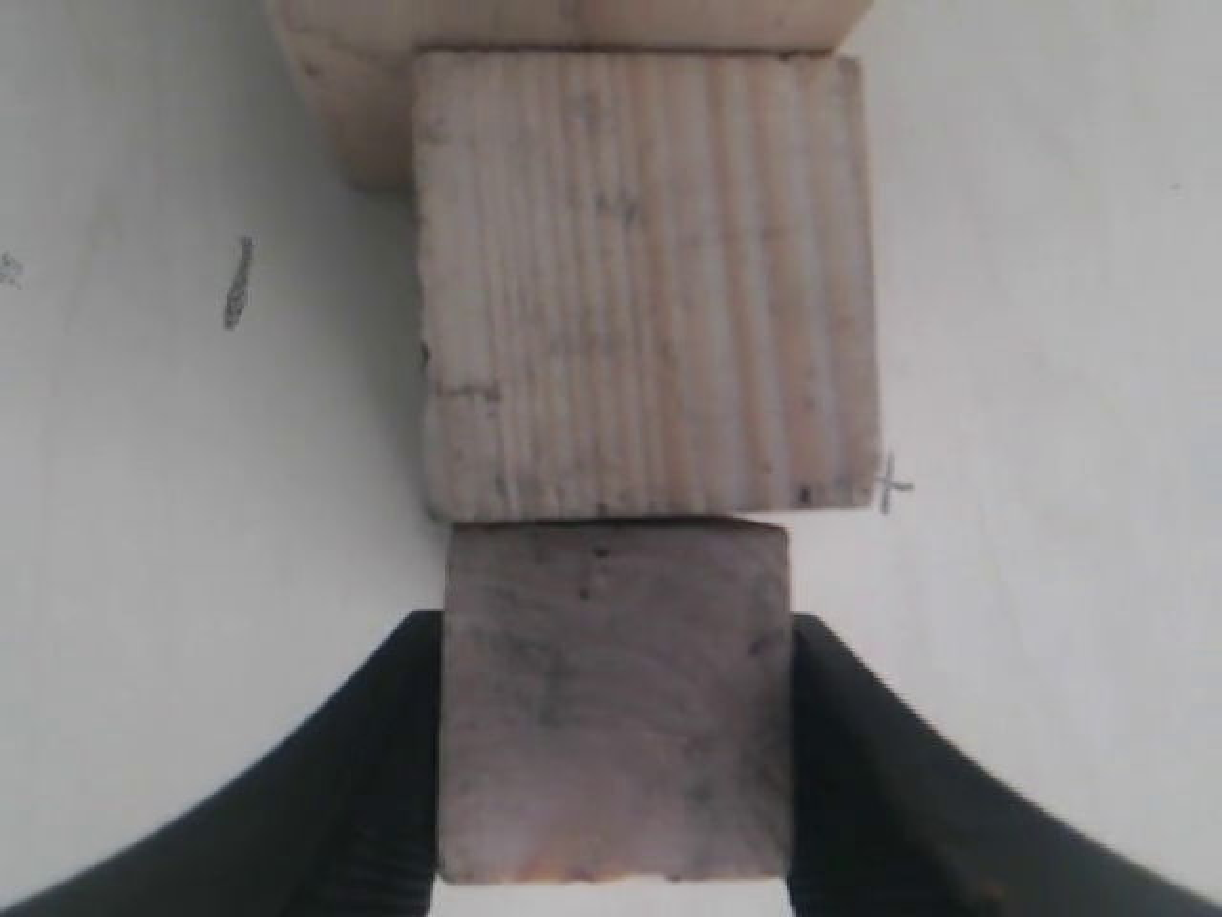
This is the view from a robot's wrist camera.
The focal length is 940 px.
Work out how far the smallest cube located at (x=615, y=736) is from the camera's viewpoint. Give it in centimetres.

9.0cm.

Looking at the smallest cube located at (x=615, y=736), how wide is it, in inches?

1.4in.

